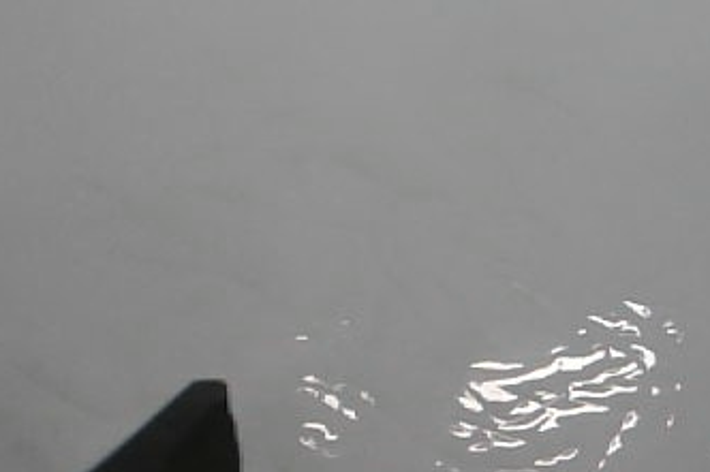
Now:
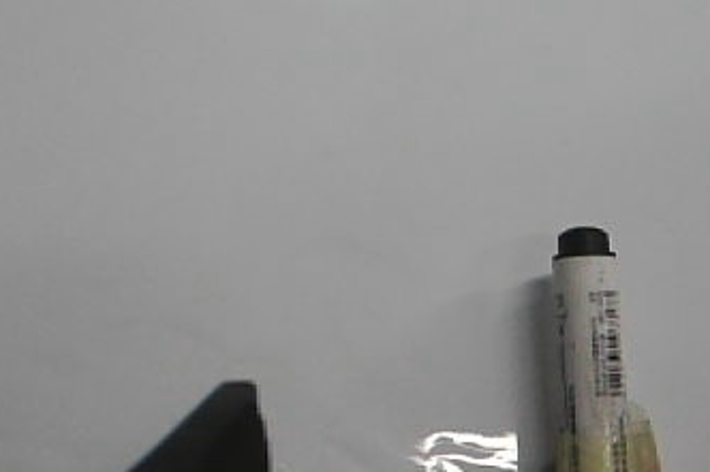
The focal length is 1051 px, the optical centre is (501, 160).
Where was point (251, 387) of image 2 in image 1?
on the gripper
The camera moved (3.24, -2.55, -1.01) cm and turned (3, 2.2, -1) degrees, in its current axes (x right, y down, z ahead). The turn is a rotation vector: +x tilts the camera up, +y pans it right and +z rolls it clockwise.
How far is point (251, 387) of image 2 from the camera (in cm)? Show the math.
Same point in image 1: it moves with the camera, so can't triangulate
Depth ≈ 11.4 cm
